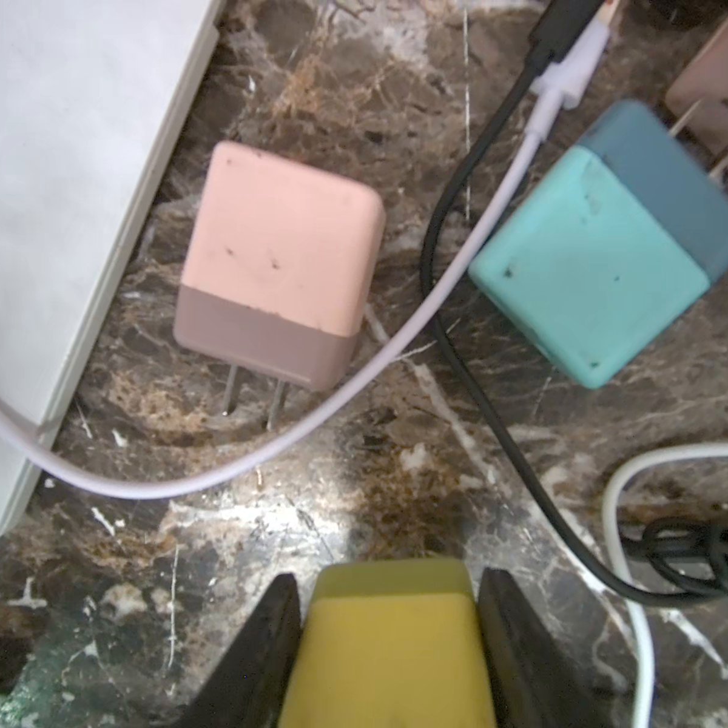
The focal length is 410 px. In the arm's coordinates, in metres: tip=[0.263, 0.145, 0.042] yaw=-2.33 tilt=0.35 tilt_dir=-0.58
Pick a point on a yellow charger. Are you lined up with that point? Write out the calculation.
Yellow charger: at (389, 656)
Spot straight below the gripper: (394, 594)
Gap right in the picture ≈ 0.000 m
Gap up in the picture ≈ 0.001 m
Picture right, in the arm's axes = (cos(yaw), sin(yaw)) = (cos(-2.33), sin(-2.33)) = (-0.688, -0.725)
Picture up, in the arm's axes = (-sin(yaw), cos(yaw)) = (0.725, -0.688)
Move = gap right × picture right + gap up × picture up = 0.000 × (-0.688, -0.725) + 0.001 × (0.725, -0.688) = (0.001, -0.001) m
New position = tip + move = (0.263, 0.145) + (0.001, -0.001) = (0.264, 0.144) m
Length of the move = √(0.001² + (-0.001)²) = 0.001 m
Lined up (within 0.02 m)? 0.001 < 0.02, so yes
